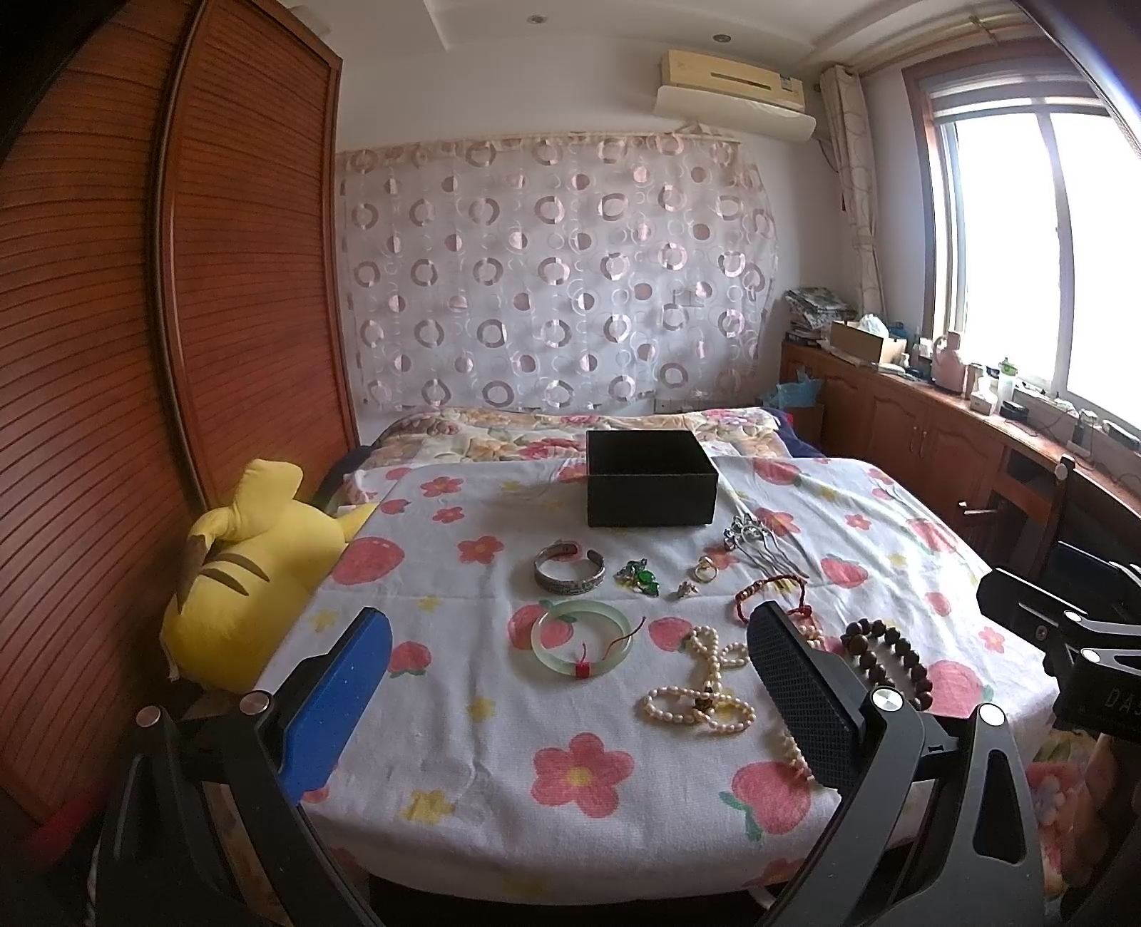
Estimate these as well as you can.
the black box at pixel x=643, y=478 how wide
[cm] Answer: I'd put it at 12.4 centimeters.
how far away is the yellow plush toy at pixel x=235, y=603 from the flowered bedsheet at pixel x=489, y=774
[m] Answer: 0.449 meters or so.
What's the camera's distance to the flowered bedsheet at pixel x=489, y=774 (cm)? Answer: I'd say 20.0 centimeters.
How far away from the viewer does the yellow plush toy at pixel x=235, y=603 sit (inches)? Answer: About 16.9 inches from the camera.
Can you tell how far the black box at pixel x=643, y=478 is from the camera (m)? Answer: Looks like 0.405 meters.
